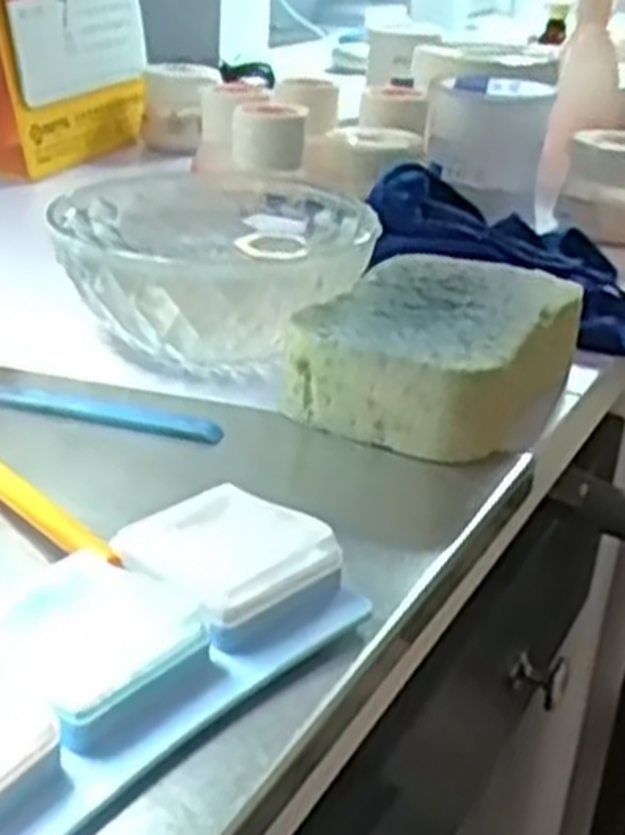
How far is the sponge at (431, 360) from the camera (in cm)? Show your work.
Edges: (284, 356), (574, 354)
True size ≈ 10.2 cm
Apparent size = √((574 − 284)² + (356 − 354)²) = 290 px
Focal length ≈ 1160 px
Distance from the camera = focal length × true size ÷ apparent size = 1160 × 10.2 ÷ 290 = 40.8 cm
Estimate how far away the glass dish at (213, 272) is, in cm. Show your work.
Edges: (45, 214), (379, 237)
True size ≈ 12.7 cm
Apparent size = √((379 − 45)² + (237 − 214)²) = 335 px
Distance from the camera = focal length × true size ÷ apparent size = 1160 × 12.7 ÷ 335 = 44.0 cm
